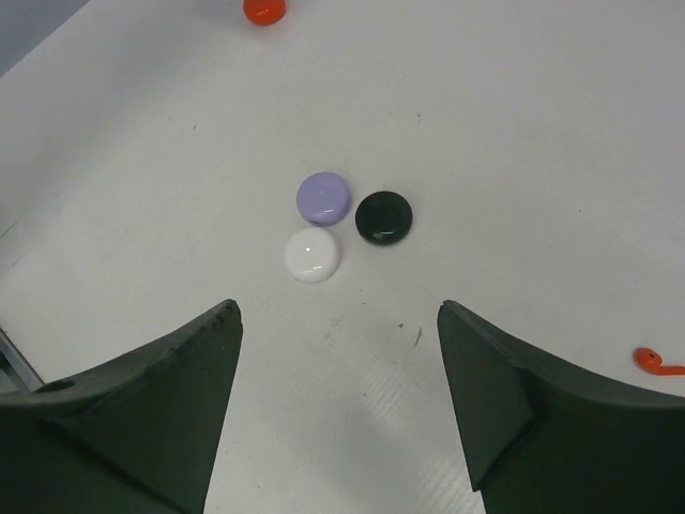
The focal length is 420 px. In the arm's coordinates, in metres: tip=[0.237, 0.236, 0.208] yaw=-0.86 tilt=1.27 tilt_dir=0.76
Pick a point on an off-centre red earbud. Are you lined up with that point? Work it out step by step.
Off-centre red earbud: at (648, 359)
Going straight down, the gripper lands at: (381, 374)
Offset right in the picture: about 0.191 m
Offset up in the picture: about 0.006 m
Picture right, in the arm's axes = (cos(yaw), sin(yaw)) = (cos(-0.86), sin(-0.86)) = (0.652, -0.758)
Picture up, in the arm's axes = (-sin(yaw), cos(yaw)) = (0.758, 0.652)
Move = offset right * picture right + offset up * picture up = 0.191 * (0.652, -0.758) + 0.006 * (0.758, 0.652) = (0.129, -0.141) m
Goal = tip + move = (0.237, 0.236) + (0.129, -0.141) = (0.366, 0.095) m
Length of the move = sqrt(0.129^2 + (-0.141)^2) = 0.191 m
Lined up (within 0.02 m)? 0.191 >= 0.02, so no
